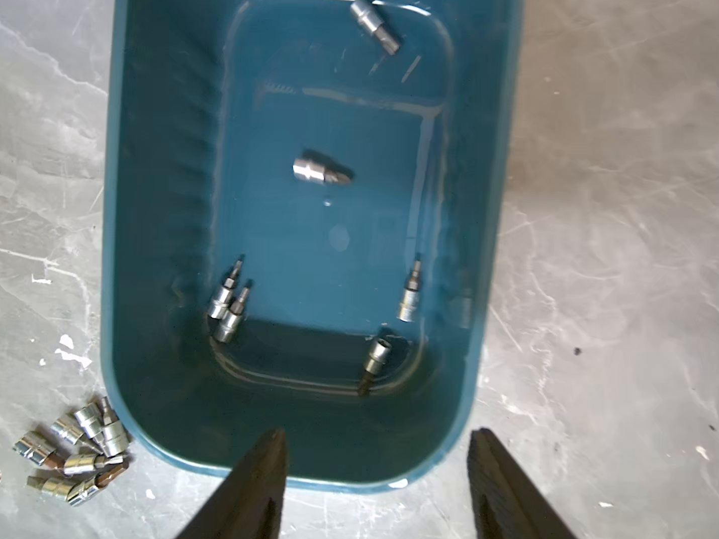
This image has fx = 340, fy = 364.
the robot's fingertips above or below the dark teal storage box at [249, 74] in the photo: Below.
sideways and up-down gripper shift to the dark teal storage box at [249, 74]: 7.3 centimeters left and 8.6 centimeters up.
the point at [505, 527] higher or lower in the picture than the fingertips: Lower.
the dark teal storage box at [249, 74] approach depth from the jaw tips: 15.9 centimeters.
